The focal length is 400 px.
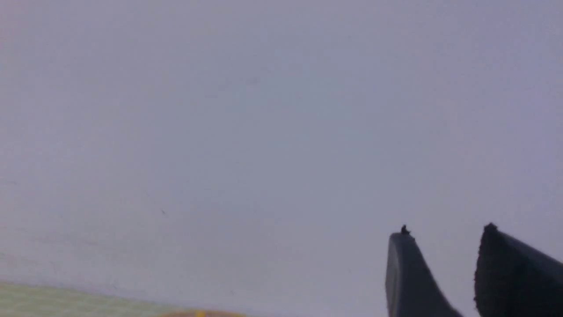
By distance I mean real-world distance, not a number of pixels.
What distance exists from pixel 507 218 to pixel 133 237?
65.3 centimetres

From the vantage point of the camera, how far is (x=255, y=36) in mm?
638

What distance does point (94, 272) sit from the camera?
75.1cm

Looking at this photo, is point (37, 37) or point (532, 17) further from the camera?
point (37, 37)

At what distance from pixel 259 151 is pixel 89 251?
0.374 meters

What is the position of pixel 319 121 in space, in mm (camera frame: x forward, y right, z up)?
(660, 48, 74)

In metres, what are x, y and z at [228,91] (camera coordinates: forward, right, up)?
(0.661, -0.101, 0.123)

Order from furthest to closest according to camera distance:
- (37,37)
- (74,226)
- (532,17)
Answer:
1. (74,226)
2. (37,37)
3. (532,17)

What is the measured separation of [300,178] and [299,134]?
0.074 meters

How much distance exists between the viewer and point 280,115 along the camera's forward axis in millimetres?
663

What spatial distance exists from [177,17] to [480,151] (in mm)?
534

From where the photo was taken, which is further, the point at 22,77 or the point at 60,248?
the point at 60,248

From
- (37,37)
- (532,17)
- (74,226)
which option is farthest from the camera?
(74,226)

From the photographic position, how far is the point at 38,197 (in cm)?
72.8

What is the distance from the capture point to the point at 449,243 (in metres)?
0.687

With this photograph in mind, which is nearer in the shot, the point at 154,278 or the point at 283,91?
the point at 283,91

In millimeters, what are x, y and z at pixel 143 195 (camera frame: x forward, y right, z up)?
(711, -260, -52)

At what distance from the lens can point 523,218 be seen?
26.27 inches

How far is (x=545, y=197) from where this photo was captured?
65.8cm

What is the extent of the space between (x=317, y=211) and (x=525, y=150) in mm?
350

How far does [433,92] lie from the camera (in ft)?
2.085

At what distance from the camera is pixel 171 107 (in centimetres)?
67.3

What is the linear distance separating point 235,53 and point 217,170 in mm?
198
